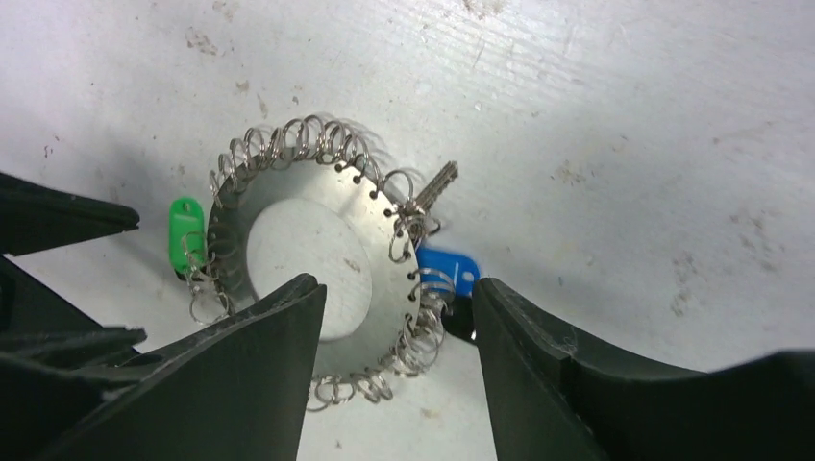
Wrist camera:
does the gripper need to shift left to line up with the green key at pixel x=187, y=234 Yep
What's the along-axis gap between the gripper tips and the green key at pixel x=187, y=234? 82 mm
